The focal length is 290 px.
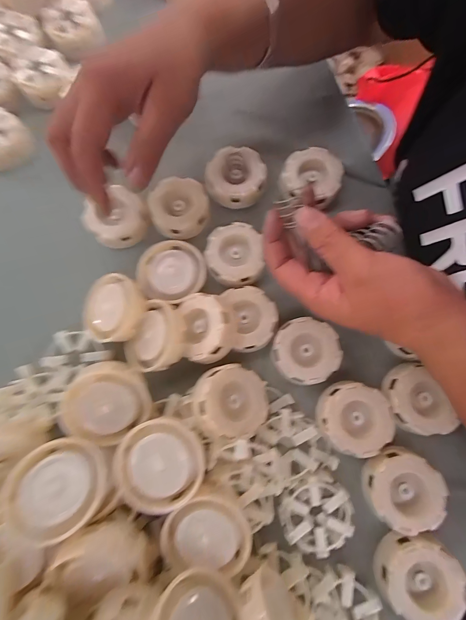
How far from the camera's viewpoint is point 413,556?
0.756ft

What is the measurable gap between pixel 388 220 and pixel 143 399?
0.754 feet

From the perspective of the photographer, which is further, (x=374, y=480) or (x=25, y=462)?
(x=374, y=480)

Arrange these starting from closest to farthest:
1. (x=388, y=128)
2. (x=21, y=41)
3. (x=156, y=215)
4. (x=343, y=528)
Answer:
1. (x=343, y=528)
2. (x=156, y=215)
3. (x=21, y=41)
4. (x=388, y=128)

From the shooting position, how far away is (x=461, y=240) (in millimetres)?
226

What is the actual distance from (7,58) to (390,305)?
484mm

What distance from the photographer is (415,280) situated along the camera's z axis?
0.579 ft

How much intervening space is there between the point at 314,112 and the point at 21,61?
13.35 inches

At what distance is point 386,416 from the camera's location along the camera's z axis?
0.832 ft

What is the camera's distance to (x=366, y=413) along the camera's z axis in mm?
257

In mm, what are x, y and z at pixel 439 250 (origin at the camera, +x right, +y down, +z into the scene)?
(173, -50, 239)

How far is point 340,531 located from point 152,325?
0.778ft

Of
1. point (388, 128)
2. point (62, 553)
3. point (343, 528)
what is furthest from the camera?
point (388, 128)

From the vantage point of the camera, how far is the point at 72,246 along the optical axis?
37.2 centimetres

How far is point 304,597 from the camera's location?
0.730 feet

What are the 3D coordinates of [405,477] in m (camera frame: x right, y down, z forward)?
(0.147, 0.143, 0.245)

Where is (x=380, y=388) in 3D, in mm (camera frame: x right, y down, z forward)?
(138, 73, 267)

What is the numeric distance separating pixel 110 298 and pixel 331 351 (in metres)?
0.212

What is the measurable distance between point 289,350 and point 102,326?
0.173 meters

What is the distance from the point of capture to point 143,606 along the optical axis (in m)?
0.191

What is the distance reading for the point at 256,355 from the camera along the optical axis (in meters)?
0.283

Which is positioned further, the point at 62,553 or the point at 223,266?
the point at 223,266

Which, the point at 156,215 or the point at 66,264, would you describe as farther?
the point at 66,264
